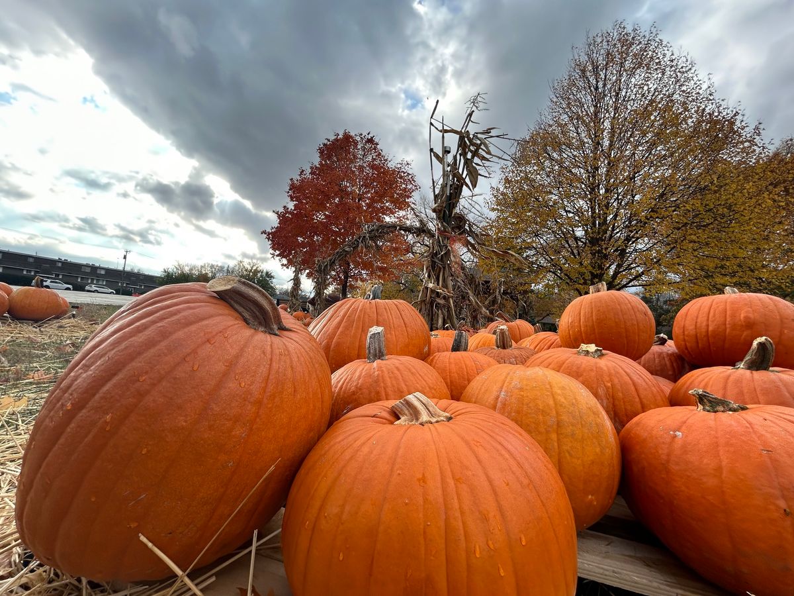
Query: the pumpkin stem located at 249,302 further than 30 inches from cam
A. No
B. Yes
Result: A. No
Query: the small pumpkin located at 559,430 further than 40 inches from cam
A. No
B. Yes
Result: A. No
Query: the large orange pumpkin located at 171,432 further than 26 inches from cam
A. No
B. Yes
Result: A. No
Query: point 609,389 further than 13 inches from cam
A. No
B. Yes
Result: B. Yes
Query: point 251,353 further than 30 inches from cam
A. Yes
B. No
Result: B. No
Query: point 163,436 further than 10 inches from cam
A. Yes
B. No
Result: A. Yes
